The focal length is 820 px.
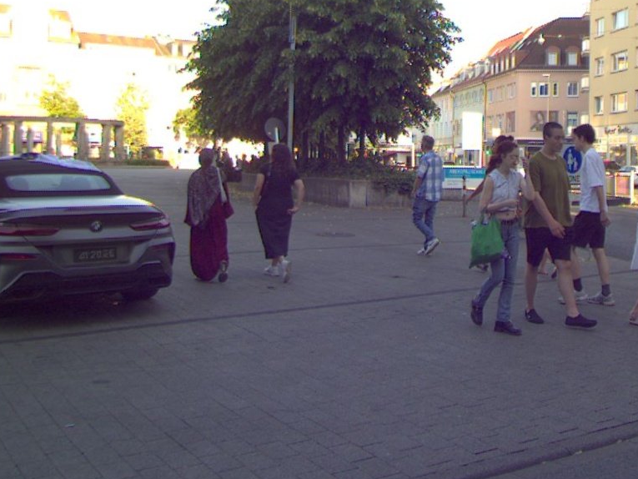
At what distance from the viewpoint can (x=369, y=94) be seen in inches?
831

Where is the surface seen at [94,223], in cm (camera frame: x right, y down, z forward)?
(-194, -15, 742)

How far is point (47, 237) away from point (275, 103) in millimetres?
18519

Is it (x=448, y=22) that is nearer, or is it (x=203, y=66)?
(x=448, y=22)

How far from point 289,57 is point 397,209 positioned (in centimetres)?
501

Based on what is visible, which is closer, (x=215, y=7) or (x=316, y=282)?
(x=316, y=282)

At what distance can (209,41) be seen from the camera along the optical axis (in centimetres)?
2608

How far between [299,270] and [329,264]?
2.08 ft

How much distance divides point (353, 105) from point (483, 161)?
52.1 feet

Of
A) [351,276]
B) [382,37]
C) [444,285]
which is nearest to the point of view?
[444,285]

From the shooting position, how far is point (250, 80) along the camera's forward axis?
24.4 m

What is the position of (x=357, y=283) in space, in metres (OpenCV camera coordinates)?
(0.44, 0.46, 9.14)

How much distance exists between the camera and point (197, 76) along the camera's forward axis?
89.7 feet

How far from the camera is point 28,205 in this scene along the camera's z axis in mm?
7163

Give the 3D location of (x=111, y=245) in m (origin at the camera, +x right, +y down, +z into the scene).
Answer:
(-1.82, 0.04, 7.52)

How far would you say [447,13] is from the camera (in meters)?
20.8

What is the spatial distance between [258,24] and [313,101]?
2.67 meters

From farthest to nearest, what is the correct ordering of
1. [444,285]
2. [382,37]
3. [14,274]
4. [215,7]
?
1. [215,7]
2. [382,37]
3. [444,285]
4. [14,274]

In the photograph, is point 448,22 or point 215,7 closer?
point 448,22

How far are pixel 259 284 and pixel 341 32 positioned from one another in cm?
1263

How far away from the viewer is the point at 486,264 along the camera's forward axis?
730 centimetres

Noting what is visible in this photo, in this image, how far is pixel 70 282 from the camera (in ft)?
24.0

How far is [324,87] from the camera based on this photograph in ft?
67.8
